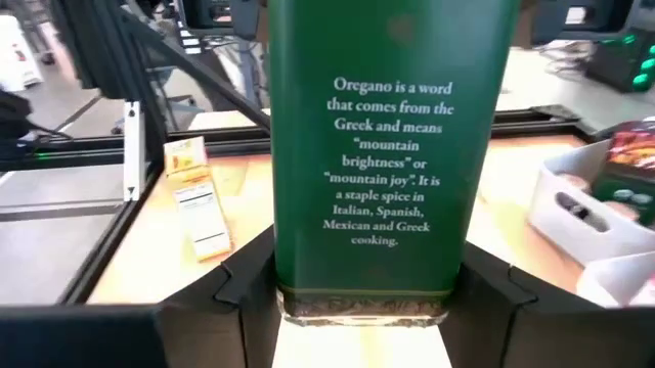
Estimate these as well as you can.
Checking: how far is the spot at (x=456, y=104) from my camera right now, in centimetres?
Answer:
6.1 cm, roughly.
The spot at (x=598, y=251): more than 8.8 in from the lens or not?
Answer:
yep
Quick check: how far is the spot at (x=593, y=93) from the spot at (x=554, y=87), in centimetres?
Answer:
About 28.5 cm, straight-line.
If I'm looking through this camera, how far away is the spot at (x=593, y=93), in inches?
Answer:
About 108.6 in from the camera.
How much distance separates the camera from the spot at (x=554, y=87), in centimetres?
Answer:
Maybe 289.4 cm.
